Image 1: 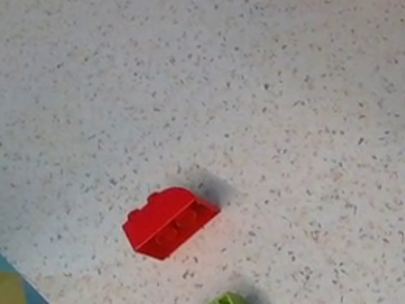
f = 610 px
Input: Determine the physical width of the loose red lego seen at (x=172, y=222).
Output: Approximately 4.7 centimetres
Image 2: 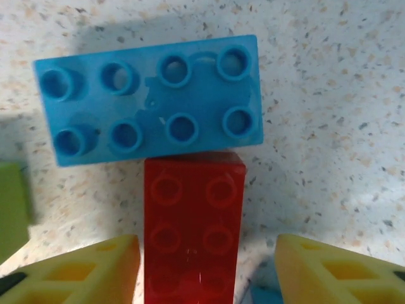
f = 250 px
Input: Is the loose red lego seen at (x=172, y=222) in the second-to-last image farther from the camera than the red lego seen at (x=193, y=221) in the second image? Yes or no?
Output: Yes
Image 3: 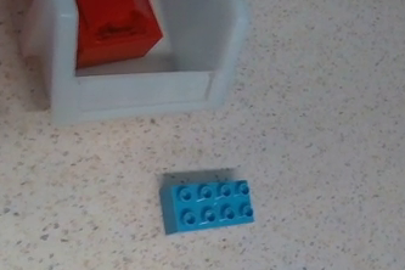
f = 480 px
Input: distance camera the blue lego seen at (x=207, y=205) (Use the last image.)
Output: Approximately 32.5 centimetres
